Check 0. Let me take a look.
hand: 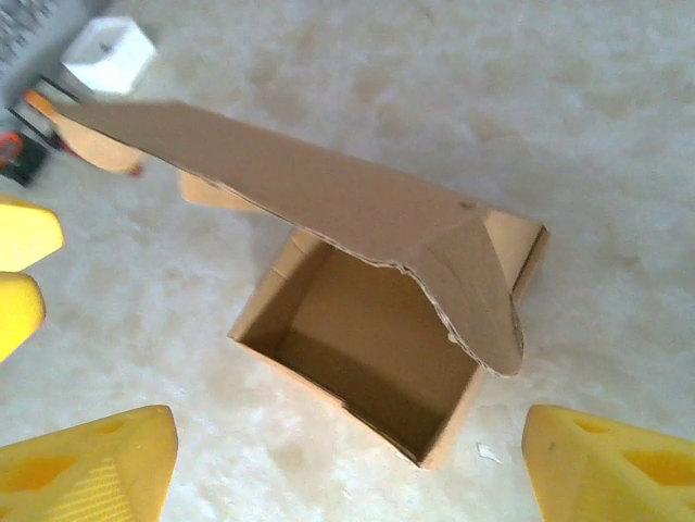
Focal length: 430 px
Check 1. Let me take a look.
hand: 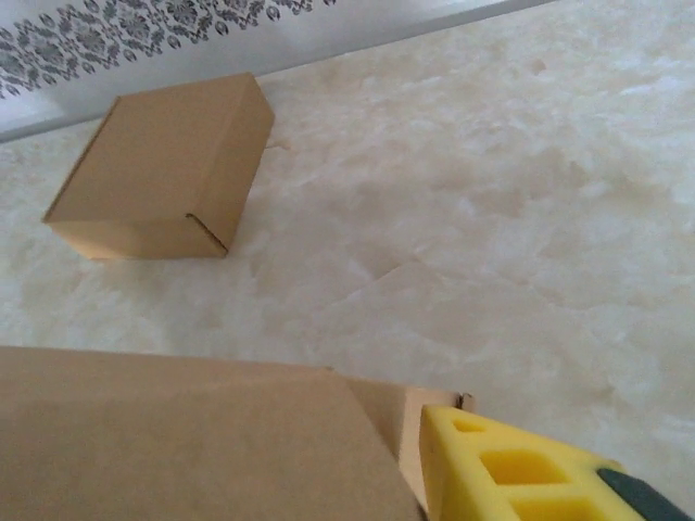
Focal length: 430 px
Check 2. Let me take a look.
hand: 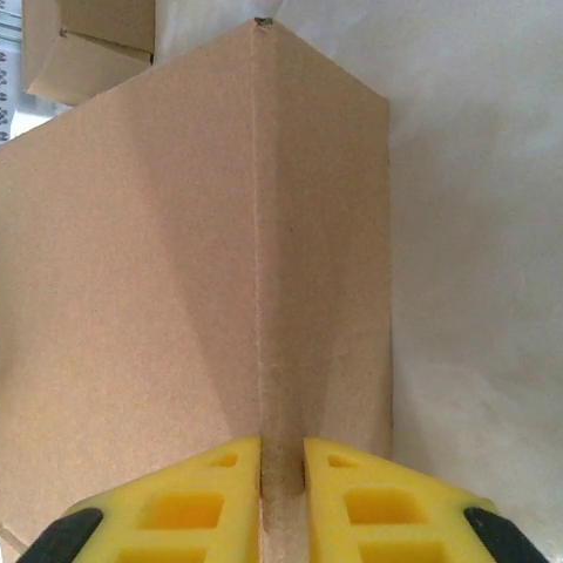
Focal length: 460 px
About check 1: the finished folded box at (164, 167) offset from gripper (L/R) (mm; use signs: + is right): -143
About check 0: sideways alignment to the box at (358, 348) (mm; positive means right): 8
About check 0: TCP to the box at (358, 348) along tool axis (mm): 183
